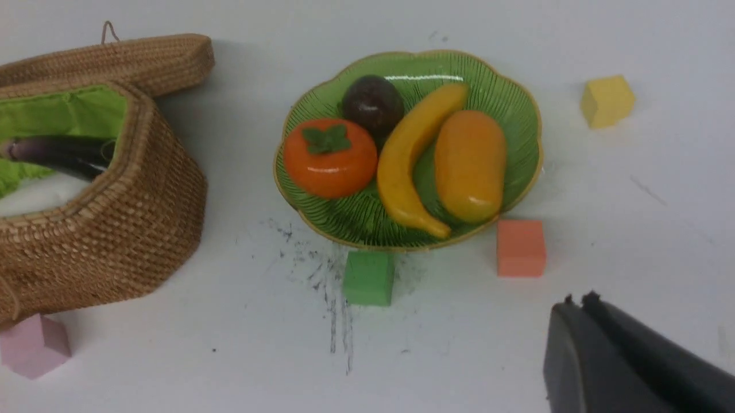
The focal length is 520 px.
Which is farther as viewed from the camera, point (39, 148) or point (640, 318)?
point (39, 148)

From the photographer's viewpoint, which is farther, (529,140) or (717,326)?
(529,140)

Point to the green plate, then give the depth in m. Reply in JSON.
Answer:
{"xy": [517, 104], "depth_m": 0.500}

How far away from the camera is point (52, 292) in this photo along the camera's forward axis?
1.475 feet

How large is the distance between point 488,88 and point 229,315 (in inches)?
13.11

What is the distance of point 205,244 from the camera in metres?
0.51

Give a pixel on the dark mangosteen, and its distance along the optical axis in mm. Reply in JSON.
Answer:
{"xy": [372, 105], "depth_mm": 498}

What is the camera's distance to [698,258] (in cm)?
41.8

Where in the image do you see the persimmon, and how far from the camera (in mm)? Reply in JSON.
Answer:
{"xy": [328, 158], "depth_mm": 458}

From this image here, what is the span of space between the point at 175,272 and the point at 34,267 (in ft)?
0.37

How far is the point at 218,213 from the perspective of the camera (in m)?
0.52

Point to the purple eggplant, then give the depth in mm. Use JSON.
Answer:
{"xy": [57, 154], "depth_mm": 454}

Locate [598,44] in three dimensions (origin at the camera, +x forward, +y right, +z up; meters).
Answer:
(0.572, 0.240, 0.188)

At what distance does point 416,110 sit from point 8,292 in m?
0.39

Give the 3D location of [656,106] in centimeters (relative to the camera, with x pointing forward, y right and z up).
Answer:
(51.2, 27.2, 10.7)

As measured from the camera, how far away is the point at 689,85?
0.52m

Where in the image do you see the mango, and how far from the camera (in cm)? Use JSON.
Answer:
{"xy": [469, 165], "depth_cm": 43.5}

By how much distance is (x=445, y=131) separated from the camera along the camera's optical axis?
1.531 feet

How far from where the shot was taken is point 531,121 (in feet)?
1.57

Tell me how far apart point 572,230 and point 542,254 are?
0.07m

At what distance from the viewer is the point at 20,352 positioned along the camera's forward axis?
42.8 cm

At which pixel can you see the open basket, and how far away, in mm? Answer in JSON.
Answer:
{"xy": [115, 218], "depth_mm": 405}
